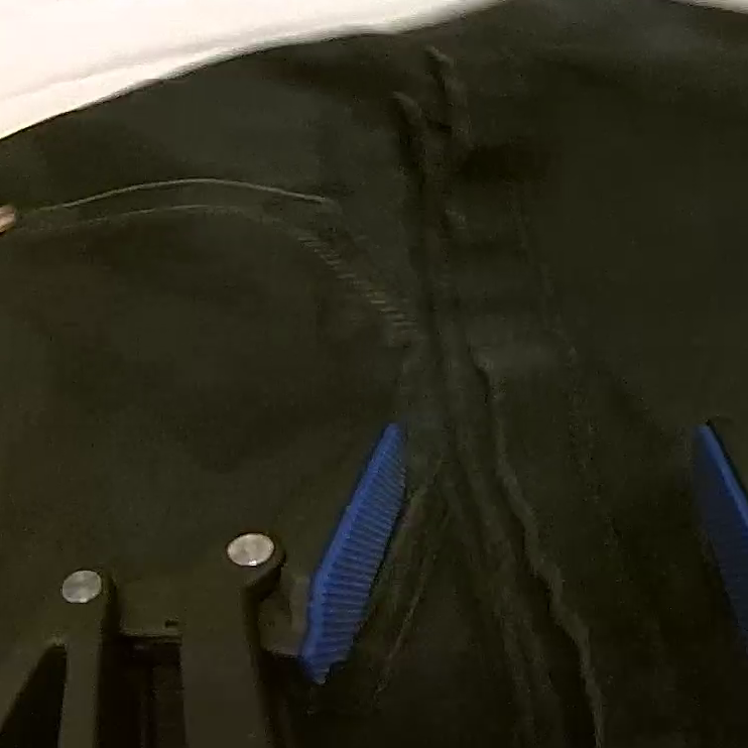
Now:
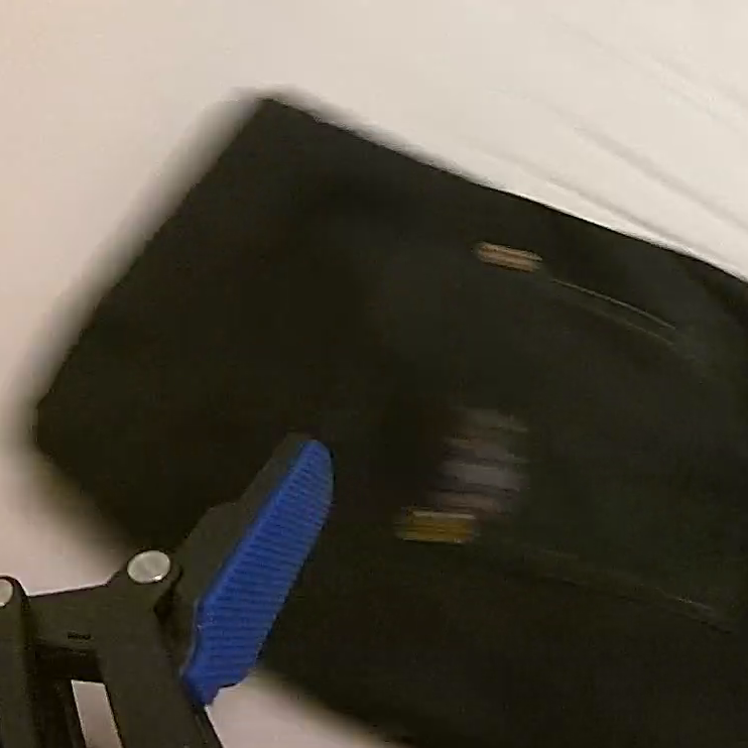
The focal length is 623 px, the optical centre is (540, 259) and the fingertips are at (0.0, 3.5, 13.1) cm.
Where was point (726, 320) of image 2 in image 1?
[327, 108]
